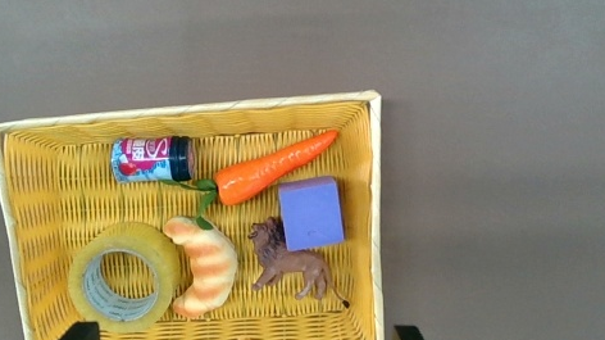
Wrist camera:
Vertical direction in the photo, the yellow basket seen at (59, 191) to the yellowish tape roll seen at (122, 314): down.
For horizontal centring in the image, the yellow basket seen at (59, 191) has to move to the right.
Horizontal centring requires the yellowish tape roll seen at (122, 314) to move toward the right.
